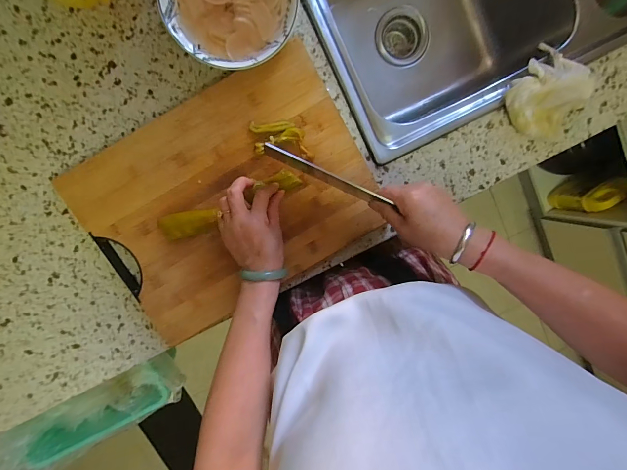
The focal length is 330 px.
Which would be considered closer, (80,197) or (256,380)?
(256,380)

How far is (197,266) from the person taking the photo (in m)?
0.492

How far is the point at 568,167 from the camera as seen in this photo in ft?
3.646

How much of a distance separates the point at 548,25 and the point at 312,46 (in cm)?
40.2

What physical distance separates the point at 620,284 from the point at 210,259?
1.303 m

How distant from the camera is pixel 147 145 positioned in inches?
17.97

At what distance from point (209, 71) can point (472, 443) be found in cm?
50.9

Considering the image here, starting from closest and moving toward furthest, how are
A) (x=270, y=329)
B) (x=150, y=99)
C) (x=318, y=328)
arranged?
(x=318, y=328)
(x=270, y=329)
(x=150, y=99)

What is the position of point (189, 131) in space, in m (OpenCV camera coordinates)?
(-0.172, -0.145, 0.461)

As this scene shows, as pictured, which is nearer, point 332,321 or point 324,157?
point 332,321

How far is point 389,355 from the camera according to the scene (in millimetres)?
284

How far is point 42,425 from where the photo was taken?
56.7cm

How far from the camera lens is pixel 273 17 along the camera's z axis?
44.3 cm

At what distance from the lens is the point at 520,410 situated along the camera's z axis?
0.640 feet

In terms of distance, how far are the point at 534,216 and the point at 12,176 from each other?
1.566m

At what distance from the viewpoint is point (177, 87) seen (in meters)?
0.472

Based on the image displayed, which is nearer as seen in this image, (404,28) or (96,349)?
(96,349)

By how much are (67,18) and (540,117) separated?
689 millimetres

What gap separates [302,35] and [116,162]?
12.42 inches

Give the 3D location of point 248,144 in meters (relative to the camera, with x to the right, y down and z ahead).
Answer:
(-0.092, -0.128, 0.467)

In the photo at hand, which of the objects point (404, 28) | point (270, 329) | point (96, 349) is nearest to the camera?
point (270, 329)

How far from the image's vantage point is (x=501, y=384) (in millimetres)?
214

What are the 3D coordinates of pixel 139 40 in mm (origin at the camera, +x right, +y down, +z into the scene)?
(-241, -270, 459)
